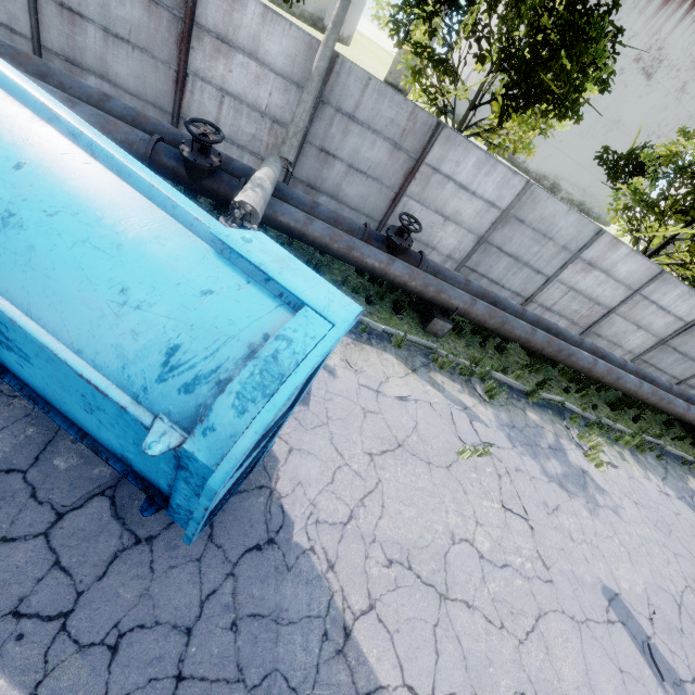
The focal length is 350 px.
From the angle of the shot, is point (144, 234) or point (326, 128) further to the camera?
point (326, 128)

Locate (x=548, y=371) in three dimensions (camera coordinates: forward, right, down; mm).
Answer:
(11000, 6377, 773)

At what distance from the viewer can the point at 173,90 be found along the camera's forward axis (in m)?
8.05

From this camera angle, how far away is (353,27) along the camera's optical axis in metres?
69.4

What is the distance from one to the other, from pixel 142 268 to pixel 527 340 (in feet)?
29.8

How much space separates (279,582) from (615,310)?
44.4ft

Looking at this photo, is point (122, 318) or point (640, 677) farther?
point (640, 677)

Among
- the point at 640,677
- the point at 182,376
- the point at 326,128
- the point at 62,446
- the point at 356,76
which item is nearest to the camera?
the point at 182,376

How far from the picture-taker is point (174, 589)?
339 cm

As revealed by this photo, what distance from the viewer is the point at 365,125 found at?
8.49 m

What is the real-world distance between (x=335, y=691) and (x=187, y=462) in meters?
3.02

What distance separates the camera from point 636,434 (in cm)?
975

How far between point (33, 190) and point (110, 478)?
9.14ft

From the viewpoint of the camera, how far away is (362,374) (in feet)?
22.1

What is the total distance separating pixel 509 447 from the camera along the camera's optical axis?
743 centimetres

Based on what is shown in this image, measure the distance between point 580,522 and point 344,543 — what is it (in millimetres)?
5337

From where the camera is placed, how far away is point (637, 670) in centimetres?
525

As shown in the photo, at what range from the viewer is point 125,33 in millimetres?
7363

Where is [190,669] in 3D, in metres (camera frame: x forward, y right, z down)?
(3.09, -1.39, 2.86)

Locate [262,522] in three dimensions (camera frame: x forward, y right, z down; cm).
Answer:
(416, -102, 210)

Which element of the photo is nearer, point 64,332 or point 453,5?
point 64,332

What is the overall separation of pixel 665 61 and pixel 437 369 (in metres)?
80.4

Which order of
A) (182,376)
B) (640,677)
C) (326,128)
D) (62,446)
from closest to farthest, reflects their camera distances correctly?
(182,376) → (62,446) → (640,677) → (326,128)
